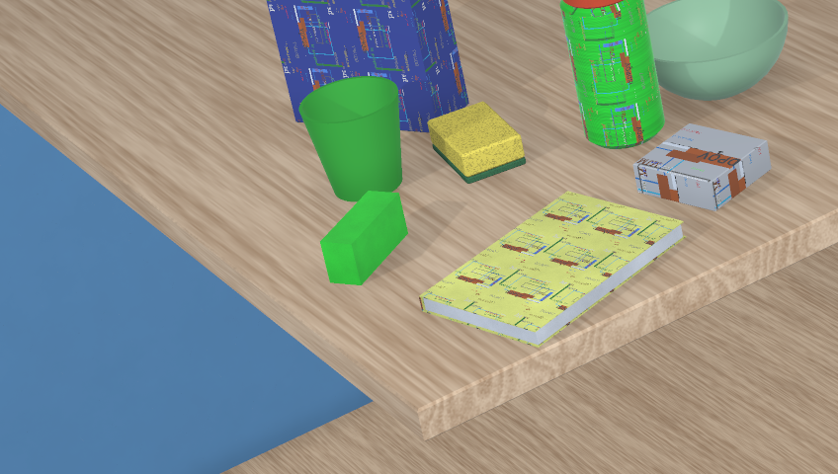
Planning a pinch grasp: is the sponge seen at (x=476, y=142) narrower than the 0.15 ft finger gap? True or false?

False.

Width of the block seen at (x=364, y=238) greater than 0.2 ft? True or false?

False.

Would a 0.6 ft slot accommodate the cup widthwise? True or false?

True.

